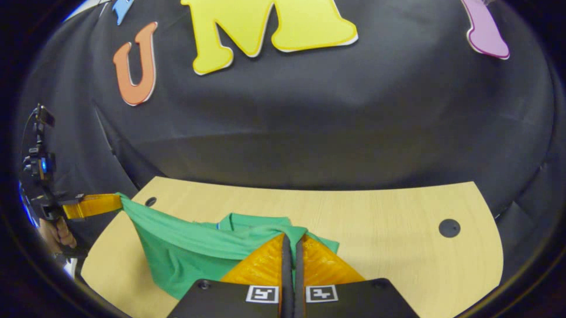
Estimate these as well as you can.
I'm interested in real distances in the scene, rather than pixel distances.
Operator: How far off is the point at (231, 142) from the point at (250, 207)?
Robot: 0.190m.
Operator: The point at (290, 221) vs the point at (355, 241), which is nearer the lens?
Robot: The point at (355, 241).
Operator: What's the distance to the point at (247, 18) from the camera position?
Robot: 0.253m.
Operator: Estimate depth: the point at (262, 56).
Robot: 0.298m.
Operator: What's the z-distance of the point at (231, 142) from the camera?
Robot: 0.445m.
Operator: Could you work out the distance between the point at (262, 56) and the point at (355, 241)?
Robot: 0.436m.
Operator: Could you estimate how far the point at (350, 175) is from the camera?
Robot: 0.415m.
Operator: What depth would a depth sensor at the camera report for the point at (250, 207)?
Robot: 0.457m.
